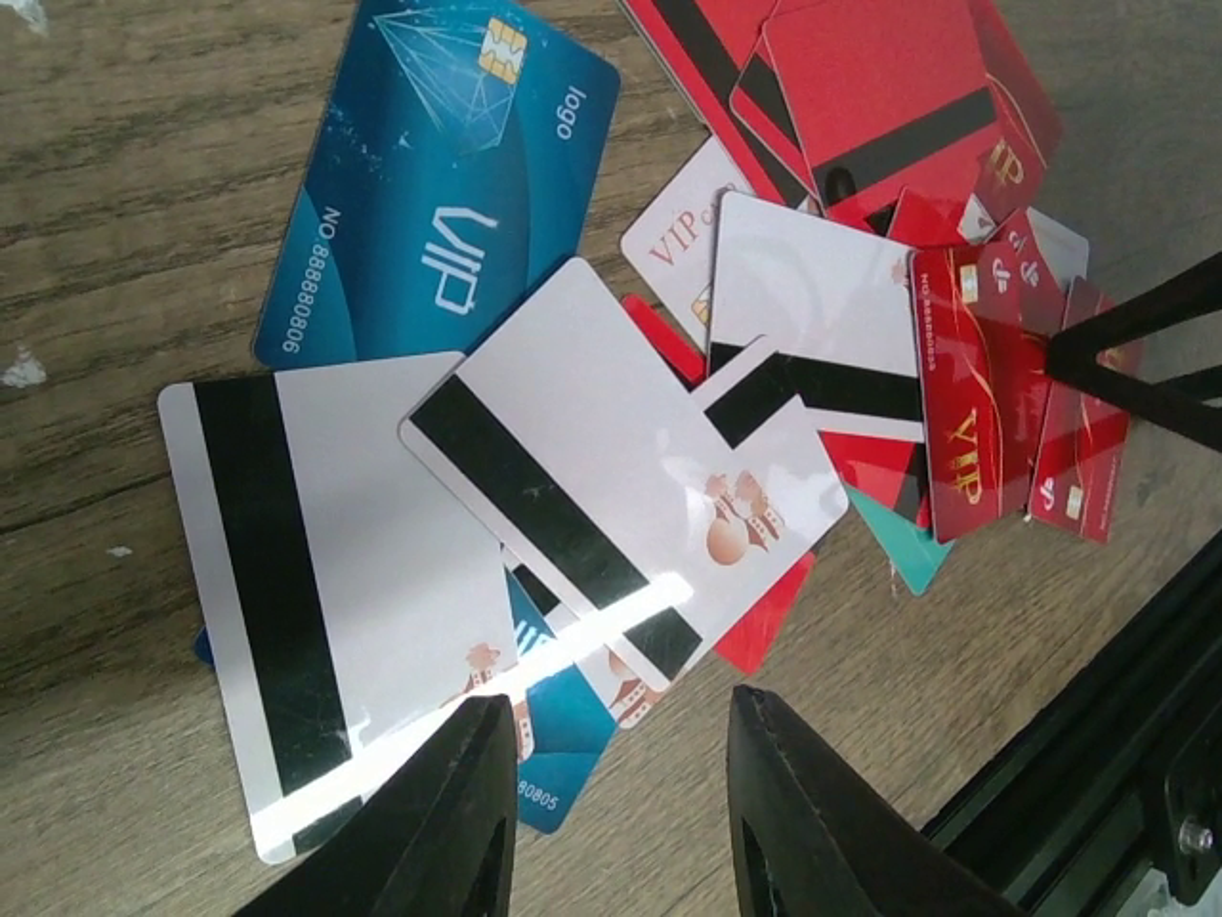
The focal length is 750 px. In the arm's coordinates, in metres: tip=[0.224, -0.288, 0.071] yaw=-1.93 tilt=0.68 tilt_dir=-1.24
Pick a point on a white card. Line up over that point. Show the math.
White card: at (566, 434)
Going straight down, the gripper lands at: (458, 637)
Offset right in the image ~ 0.024 m
Offset up in the image ~ 0.040 m
Image right, in the arm's axes = (cos(yaw), sin(yaw)) = (cos(-1.93), sin(-1.93)) = (-0.352, -0.936)
Image up, in the arm's axes = (-sin(yaw), cos(yaw)) = (0.936, -0.352)
Move = offset right * image right + offset up * image up = 0.024 * (-0.352, -0.936) + 0.040 * (0.936, -0.352) = (0.029, -0.037) m
New position = tip + move = (0.224, -0.288) + (0.029, -0.037) = (0.253, -0.325) m
Length of the move = sqrt(0.029**2 + (-0.037)**2) = 0.047 m
Lined up before the move (within 0.02 m)? 0.047 >= 0.02, so no
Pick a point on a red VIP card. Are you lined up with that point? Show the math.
Red VIP card: at (1083, 438)
Going straight down, the gripper lands at: (458, 637)
Offset right in the image ~ 0.232 m
Offset up in the image ~ 0.039 m
Image right, in the arm's axes = (cos(yaw), sin(yaw)) = (cos(-1.93), sin(-1.93)) = (-0.352, -0.936)
Image up, in the arm's axes = (-sin(yaw), cos(yaw)) = (0.936, -0.352)
Move = offset right * image right + offset up * image up = 0.232 * (-0.352, -0.936) + 0.039 * (0.936, -0.352) = (-0.045, -0.231) m
New position = tip + move = (0.224, -0.288) + (-0.045, -0.231) = (0.179, -0.519) m
Length of the move = sqrt((-0.045)**2 + (-0.231)**2) = 0.235 m
Lined up (within 0.02 m)? 0.235 >= 0.02, so no
